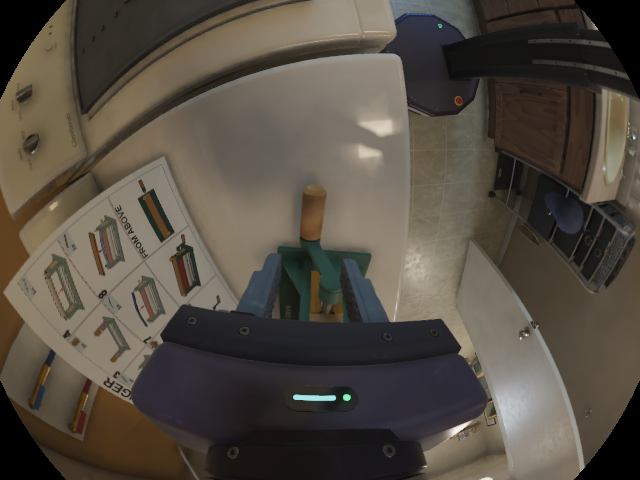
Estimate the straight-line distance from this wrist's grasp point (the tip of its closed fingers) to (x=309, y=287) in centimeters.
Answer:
10.9

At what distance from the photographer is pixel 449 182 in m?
1.163

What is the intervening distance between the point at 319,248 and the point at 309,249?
0.012m

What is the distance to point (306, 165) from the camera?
0.240 metres

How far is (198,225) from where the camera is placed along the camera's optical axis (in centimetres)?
28.6

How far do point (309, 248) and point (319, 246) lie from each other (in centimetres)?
1.3

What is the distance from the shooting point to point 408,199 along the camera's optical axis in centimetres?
26.7

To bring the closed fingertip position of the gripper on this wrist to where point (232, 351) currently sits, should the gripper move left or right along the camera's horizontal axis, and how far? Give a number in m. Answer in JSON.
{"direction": "left", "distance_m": 0.020}

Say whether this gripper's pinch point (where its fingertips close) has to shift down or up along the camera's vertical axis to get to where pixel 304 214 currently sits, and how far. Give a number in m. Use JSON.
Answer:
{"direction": "up", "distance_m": 0.049}

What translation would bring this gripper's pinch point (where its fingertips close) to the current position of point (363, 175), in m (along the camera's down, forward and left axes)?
(-0.101, 0.084, -0.060)

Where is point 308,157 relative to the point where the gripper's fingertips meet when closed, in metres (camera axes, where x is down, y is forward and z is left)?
(-0.118, 0.072, 0.007)

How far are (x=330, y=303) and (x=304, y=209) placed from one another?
10.2 cm

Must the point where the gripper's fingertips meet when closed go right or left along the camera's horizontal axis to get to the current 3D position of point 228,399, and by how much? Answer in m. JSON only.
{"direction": "left", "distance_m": 0.016}

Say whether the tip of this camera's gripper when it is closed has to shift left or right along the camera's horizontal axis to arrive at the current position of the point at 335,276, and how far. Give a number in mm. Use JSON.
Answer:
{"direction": "right", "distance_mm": 22}

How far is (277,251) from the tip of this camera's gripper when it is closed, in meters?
0.149

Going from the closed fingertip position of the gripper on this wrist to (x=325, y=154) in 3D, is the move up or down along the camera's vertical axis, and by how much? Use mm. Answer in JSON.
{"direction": "up", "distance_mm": 121}

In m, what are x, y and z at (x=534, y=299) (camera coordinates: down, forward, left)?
(0.489, 1.031, -1.763)

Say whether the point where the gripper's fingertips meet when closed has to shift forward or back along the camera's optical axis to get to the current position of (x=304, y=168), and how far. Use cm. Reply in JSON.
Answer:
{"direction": "forward", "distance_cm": 7.9}

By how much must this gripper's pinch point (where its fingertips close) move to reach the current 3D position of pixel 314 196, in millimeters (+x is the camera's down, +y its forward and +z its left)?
(-66, 49, -1)

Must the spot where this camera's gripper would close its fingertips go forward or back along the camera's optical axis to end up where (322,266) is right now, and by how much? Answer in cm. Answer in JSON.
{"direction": "forward", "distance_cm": 5.6}
